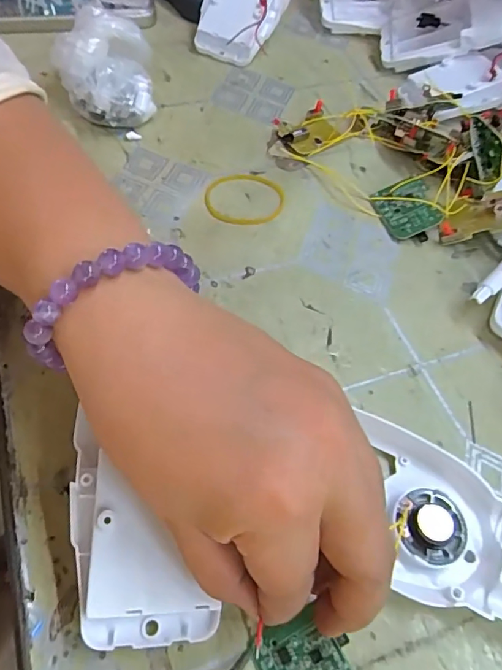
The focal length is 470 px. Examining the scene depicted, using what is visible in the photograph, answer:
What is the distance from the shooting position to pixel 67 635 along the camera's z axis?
6.69 inches

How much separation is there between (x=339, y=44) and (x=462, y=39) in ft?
0.35

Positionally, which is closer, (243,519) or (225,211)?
(243,519)

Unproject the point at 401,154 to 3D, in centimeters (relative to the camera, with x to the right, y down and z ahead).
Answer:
(10.7, -12.8, 33.6)

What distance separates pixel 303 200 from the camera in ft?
0.99

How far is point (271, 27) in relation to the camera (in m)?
0.39

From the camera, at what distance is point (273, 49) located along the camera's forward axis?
15.62 inches

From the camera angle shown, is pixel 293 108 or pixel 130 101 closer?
pixel 130 101

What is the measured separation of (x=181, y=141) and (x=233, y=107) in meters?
0.06

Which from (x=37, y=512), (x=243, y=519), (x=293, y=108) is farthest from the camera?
(x=293, y=108)

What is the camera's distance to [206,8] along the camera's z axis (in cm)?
38.1

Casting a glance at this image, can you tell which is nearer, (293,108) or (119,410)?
(119,410)

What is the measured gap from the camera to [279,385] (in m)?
0.13

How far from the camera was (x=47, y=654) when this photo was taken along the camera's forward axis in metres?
0.17

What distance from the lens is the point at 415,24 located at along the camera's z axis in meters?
0.39

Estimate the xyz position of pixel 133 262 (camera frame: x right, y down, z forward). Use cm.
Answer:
(-3.7, -2.3, 14.8)

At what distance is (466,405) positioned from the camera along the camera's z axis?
0.24m

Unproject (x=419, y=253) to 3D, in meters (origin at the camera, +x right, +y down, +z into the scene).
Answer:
(0.103, -0.050, 0.291)

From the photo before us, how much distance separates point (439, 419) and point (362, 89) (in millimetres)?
286

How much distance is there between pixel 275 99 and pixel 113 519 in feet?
1.06

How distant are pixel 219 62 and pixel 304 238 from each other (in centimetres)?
19.6

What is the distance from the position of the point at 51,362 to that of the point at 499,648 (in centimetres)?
19.8

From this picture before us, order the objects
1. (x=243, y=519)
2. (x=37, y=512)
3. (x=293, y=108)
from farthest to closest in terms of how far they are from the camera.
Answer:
(x=293, y=108)
(x=37, y=512)
(x=243, y=519)
